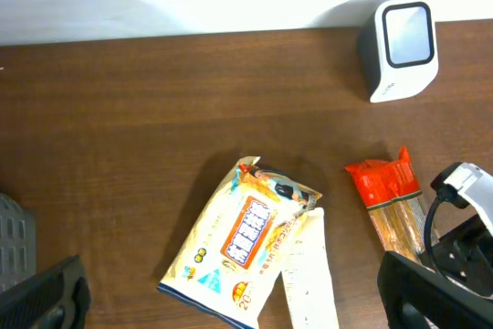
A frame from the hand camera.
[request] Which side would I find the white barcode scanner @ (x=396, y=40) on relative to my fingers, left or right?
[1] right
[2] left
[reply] 1
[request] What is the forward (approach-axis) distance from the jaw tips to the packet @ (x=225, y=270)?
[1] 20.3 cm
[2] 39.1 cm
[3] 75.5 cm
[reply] 1
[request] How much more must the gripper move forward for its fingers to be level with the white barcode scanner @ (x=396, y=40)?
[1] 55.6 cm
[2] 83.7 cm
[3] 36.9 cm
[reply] 3
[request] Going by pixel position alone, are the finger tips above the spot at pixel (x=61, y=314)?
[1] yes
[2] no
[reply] 1
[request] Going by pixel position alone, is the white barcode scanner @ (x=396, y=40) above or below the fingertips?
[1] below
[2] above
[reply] 2
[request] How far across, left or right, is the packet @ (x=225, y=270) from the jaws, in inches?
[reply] Left by 0.5 in.
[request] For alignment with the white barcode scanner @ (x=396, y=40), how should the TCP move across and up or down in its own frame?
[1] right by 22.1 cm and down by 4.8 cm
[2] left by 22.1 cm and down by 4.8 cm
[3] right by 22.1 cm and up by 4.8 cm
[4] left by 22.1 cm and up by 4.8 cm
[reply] 3
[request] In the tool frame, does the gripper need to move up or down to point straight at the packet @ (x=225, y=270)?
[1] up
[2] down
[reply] 2
